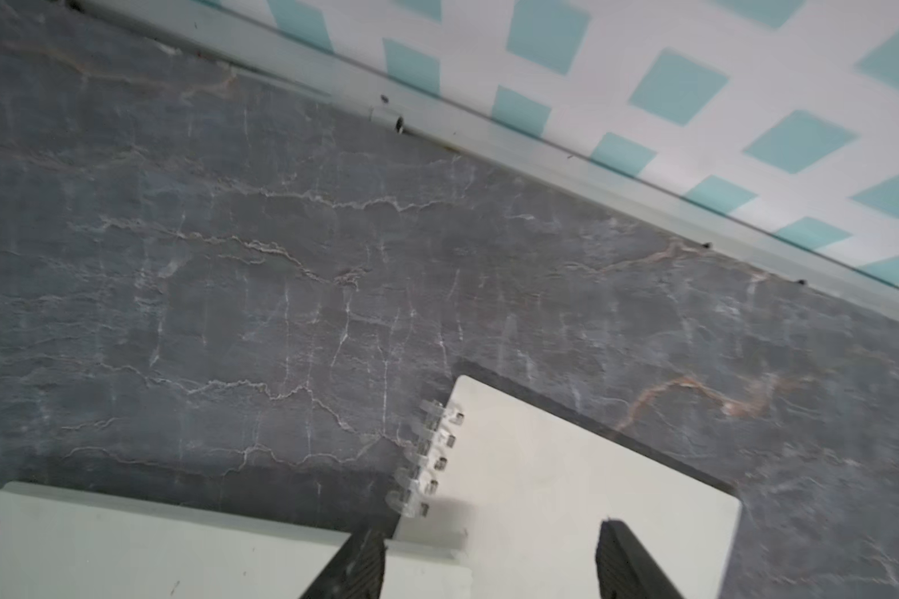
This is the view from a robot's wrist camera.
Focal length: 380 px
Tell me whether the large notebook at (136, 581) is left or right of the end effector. left
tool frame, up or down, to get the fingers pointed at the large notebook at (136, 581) down
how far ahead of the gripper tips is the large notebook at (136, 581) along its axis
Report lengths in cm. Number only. 2.4
